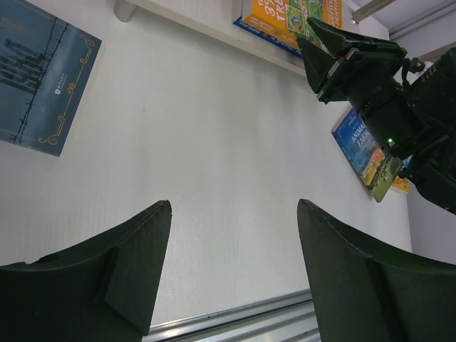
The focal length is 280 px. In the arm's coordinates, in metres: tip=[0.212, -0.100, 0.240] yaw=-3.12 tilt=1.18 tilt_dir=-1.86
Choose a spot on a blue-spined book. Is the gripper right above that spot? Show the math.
Blue-spined book: pixel (48, 56)
Going straight down, the gripper lands at: (122, 219)
Gap right in the image ~ -0.096 m
Gap up in the image ~ 0.166 m
Image right, in the arm's axes = (cos(yaw), sin(yaw)) = (cos(-3.12), sin(-3.12)) = (-1.000, -0.022)
Image up, in the arm's axes = (-sin(yaw), cos(yaw)) = (0.022, -1.000)
Move = gap right * image right + gap up * image up = -0.096 * (-1.000, -0.022) + 0.166 * (0.022, -1.000) = (0.100, -0.164) m
Goal = tip + move = (0.212, -0.100) + (0.100, -0.164) = (0.312, -0.264) m
Length of the move = sqrt(0.100**2 + (-0.164)**2) = 0.192 m
Lined up (within 0.02 m)? 0.192 >= 0.02, so no
